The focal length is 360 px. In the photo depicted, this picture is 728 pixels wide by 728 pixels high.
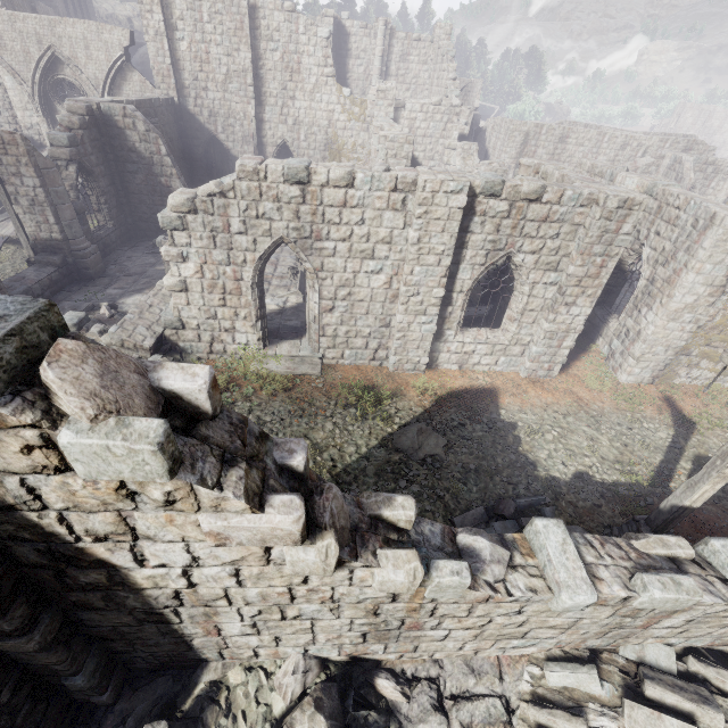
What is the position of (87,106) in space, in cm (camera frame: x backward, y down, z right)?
(-1585, -1122, -1206)

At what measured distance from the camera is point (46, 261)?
14469 mm

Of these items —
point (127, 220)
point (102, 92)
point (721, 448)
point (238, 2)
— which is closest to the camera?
point (721, 448)

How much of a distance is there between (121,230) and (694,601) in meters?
23.8

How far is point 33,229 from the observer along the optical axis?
14.2 meters

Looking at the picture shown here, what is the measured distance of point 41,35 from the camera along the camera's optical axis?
71.5 feet

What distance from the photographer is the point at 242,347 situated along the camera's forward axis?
1248 centimetres

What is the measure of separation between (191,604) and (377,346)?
10.1m

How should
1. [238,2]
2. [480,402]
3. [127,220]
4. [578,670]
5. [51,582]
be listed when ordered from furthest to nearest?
[238,2], [127,220], [480,402], [578,670], [51,582]

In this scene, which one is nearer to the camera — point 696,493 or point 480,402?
point 696,493

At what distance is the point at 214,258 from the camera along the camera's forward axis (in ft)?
35.1

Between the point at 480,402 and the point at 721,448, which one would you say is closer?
the point at 721,448

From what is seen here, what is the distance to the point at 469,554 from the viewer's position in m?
3.88

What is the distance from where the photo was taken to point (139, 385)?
7.70 ft

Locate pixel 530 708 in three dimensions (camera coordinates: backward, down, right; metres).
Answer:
(-4.46, 4.22, 2.04)

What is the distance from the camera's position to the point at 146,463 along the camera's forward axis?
2.12m

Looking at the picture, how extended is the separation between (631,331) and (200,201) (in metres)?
14.9

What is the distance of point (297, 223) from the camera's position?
402 inches

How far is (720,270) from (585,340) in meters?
5.29

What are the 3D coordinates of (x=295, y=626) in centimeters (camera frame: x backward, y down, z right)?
(-395, 284, -75)

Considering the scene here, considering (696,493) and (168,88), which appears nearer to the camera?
(696,493)

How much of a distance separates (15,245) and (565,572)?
1069 inches

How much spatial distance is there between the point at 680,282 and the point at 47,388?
602 inches
